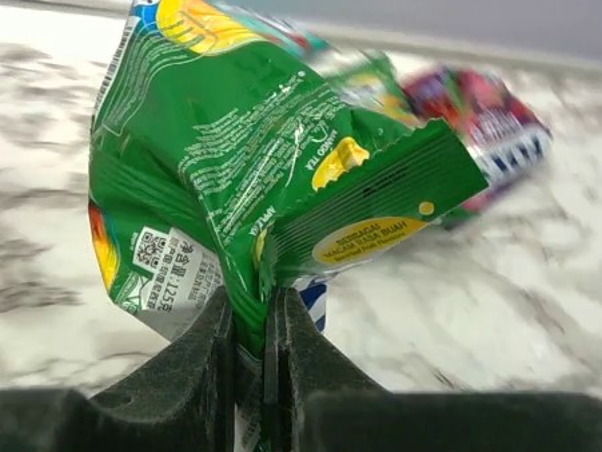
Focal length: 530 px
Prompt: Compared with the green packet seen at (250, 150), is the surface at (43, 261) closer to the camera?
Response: No

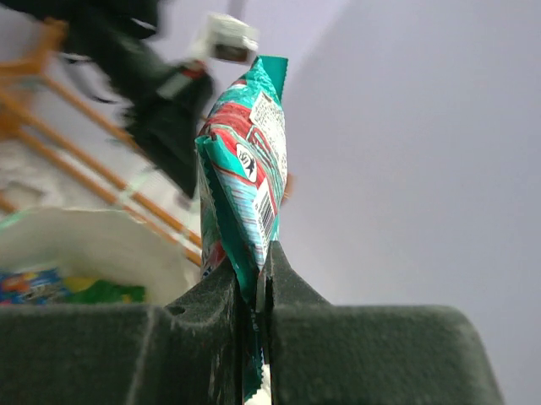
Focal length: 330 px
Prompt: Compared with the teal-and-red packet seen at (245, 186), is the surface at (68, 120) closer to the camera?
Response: No

